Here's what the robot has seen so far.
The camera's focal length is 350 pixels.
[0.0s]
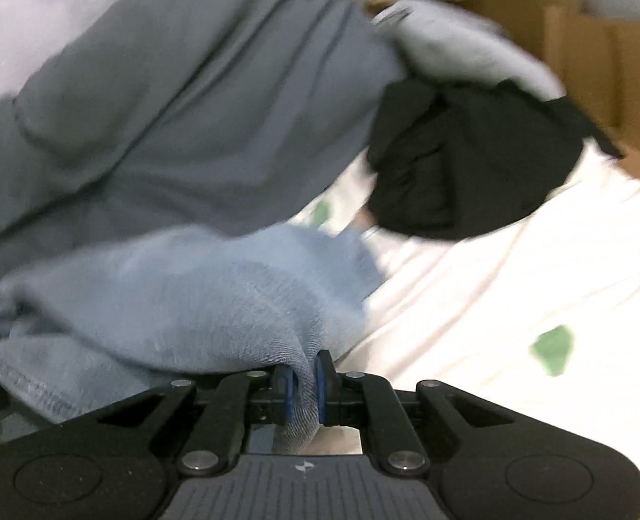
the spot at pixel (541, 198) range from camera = 30.5 centimeters
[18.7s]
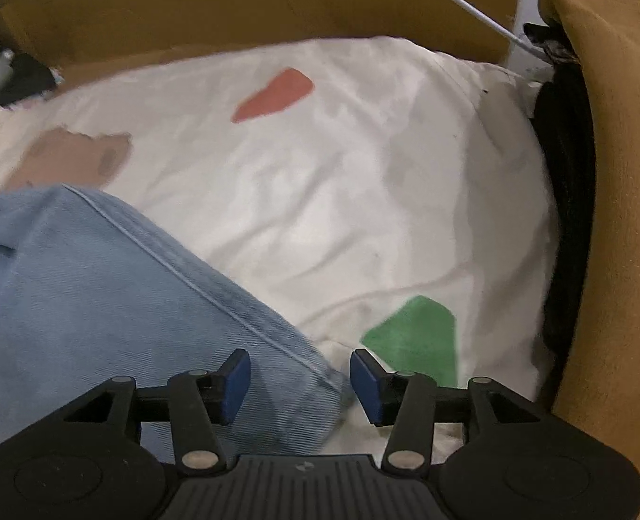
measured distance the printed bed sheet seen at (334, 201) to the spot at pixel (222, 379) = 13.8 centimeters
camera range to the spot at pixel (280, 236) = 20.1 centimeters
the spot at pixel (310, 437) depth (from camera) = 12.8 centimeters
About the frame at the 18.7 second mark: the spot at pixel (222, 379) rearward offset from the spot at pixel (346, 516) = 5.1 centimeters
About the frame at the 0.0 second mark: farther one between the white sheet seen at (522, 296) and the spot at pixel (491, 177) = the spot at pixel (491, 177)
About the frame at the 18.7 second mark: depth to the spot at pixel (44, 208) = 18.9 centimeters
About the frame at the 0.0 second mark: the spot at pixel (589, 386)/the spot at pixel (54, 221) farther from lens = the spot at pixel (54, 221)
